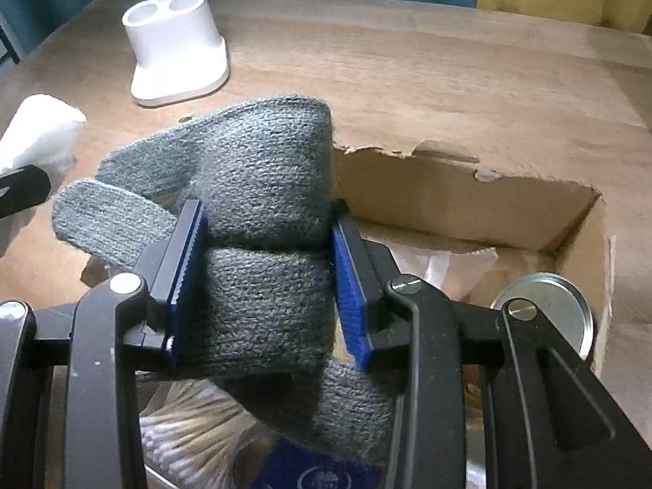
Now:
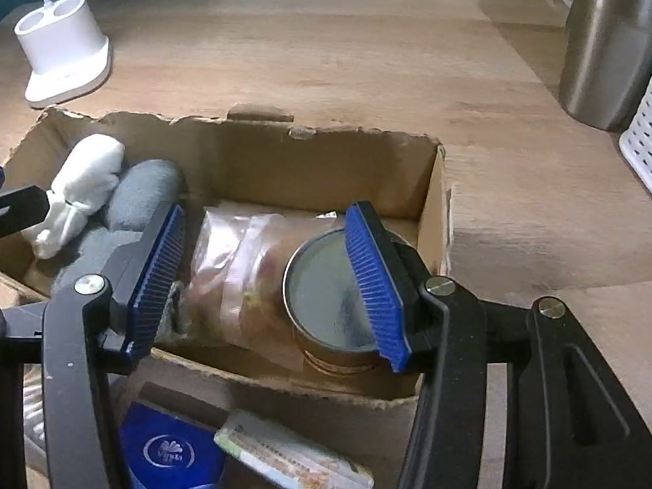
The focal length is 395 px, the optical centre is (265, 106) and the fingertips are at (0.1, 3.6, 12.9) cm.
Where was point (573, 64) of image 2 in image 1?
out of view
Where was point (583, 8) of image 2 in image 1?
out of view
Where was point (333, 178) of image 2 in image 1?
[491, 214]
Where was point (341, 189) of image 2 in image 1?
[494, 224]
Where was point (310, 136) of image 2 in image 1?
[493, 179]
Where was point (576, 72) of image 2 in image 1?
out of view
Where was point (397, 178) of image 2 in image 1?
[550, 219]
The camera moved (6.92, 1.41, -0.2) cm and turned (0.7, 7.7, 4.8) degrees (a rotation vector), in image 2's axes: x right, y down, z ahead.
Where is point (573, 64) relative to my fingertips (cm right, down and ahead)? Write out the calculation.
Same point in image 1: out of view, so can't triangulate
Depth ≈ 22.6 cm
Right of the camera ≈ 23.0 cm
Down from the camera ≈ -3.1 cm
From the fingertips = (right, down, depth) − fingertips = (23.0, -3.1, 22.6) − (0.1, 3.6, 12.9) = (22.9, -6.7, 9.7) cm
Between the fingers? no
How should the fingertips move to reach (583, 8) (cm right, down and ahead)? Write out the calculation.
Same point in image 1: out of view, so can't triangulate
Depth ≈ 19.8 cm
Right of the camera ≈ 21.7 cm
Down from the camera ≈ -6.7 cm
From the fingertips = (right, down, depth) − fingertips = (21.7, -6.7, 19.8) − (0.1, 3.6, 12.9) = (21.6, -10.3, 6.9) cm
Between the fingers? no
